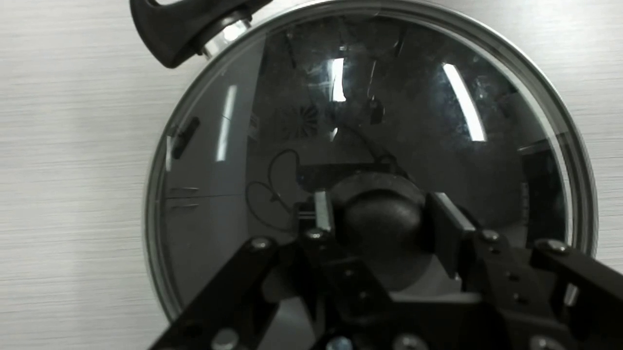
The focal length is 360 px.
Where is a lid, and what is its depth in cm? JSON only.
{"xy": [364, 86], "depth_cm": 19.0}
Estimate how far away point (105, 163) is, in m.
0.313
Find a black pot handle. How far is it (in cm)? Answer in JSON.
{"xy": [178, 26], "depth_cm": 20.4}
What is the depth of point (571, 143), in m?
0.192
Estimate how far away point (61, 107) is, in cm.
30.9
